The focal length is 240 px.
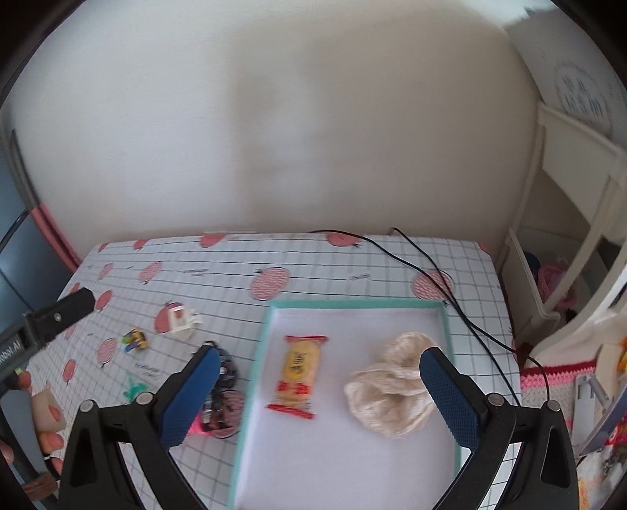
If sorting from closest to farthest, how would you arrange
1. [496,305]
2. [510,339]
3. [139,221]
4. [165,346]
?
[510,339] → [496,305] → [165,346] → [139,221]

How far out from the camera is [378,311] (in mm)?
309

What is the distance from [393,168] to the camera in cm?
39.0

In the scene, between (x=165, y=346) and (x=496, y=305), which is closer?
(x=496, y=305)

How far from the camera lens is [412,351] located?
0.813 feet

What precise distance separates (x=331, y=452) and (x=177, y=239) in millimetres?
562

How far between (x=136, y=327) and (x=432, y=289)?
0.535 meters

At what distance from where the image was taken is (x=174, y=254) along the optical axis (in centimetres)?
49.5

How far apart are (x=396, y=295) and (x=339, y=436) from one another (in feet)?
0.684

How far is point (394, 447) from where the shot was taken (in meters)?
0.202

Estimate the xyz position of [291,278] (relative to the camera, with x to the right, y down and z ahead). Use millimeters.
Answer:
(-44, 4, 388)

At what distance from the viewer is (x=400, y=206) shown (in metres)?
0.446

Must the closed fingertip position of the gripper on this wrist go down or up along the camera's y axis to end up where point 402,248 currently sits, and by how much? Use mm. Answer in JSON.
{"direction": "up", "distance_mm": 85}

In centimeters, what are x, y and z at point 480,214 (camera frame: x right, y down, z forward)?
(33.3, -12.8, 40.1)

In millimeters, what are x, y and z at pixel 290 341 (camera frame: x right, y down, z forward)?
(-35, 82, 293)

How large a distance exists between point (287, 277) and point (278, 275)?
0.018 m

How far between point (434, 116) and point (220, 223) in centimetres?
53.6

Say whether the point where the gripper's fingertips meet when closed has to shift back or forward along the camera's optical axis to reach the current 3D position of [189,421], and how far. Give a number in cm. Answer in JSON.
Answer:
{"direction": "back", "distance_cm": 6.3}

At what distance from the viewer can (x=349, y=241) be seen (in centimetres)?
42.6

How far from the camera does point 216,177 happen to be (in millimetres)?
473

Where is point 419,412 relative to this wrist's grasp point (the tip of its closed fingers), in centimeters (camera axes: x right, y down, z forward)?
(10.1, 10.1, 7.1)

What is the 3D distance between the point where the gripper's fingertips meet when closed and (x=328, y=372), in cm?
16.5

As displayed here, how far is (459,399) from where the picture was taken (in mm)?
65

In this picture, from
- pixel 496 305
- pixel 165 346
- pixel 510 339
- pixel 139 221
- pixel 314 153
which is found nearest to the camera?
pixel 510 339

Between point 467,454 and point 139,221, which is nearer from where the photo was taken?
point 467,454

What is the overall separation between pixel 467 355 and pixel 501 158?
35.0cm

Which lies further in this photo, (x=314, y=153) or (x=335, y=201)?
(x=335, y=201)
